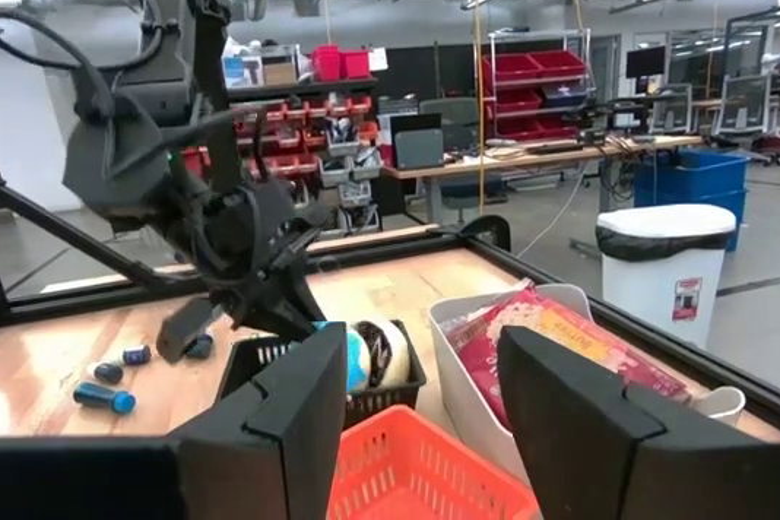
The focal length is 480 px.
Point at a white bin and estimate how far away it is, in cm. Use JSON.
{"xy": [662, 241], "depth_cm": 155.1}
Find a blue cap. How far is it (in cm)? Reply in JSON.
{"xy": [124, 400], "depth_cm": 41.7}
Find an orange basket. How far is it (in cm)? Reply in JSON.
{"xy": [412, 476], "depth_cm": 29.5}
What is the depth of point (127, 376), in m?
0.485
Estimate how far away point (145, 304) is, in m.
0.679
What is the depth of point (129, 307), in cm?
67.3
